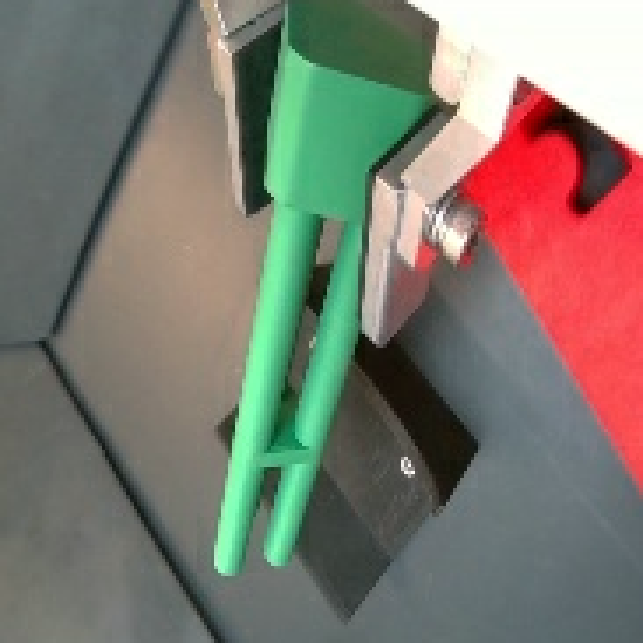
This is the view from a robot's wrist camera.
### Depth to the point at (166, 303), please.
Approximately 40.4 centimeters

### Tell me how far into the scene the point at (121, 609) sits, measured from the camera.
Approximately 40.3 centimeters

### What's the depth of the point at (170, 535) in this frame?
Approximately 42.5 centimeters

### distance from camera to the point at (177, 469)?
Approximately 41.5 centimeters

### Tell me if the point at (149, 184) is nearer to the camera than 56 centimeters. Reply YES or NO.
YES

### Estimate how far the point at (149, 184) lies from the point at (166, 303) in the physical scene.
Approximately 6.7 centimeters

